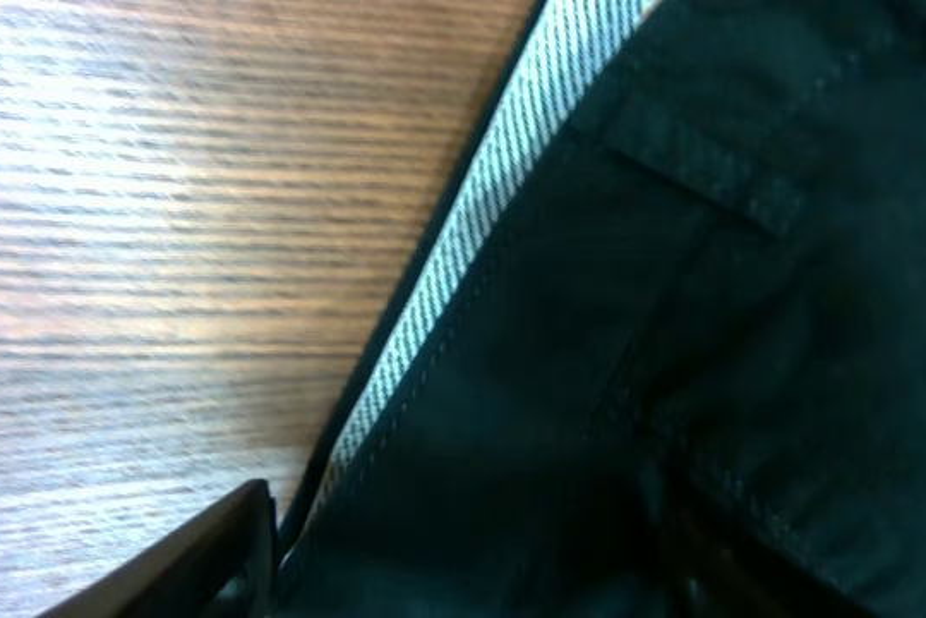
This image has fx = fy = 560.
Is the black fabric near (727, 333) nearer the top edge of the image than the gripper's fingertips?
yes

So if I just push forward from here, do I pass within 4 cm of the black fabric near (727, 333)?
no

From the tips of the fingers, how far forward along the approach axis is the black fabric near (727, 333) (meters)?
0.033 m

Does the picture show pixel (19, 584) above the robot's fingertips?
no

